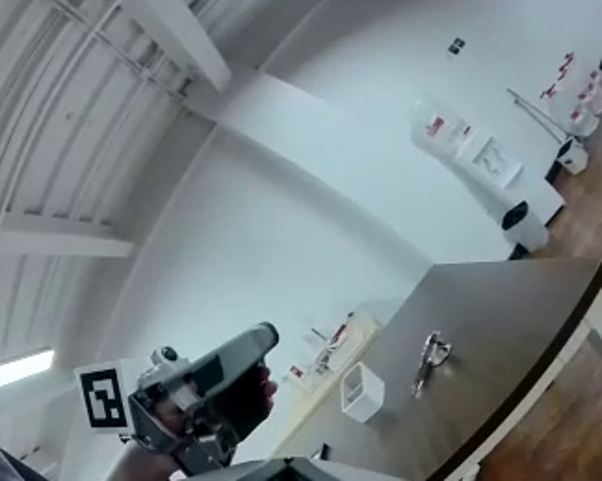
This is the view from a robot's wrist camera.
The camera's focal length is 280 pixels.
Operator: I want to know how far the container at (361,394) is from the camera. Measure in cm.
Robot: About 61.5 centimetres from the camera.
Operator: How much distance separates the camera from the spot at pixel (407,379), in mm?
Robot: Around 572 millimetres.
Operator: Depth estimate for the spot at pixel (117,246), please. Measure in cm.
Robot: Somewhere near 211.4 centimetres.
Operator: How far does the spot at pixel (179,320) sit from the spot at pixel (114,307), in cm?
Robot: I get 70.1 centimetres.
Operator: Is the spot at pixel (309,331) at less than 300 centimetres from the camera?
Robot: yes
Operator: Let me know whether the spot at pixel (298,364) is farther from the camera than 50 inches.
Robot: yes
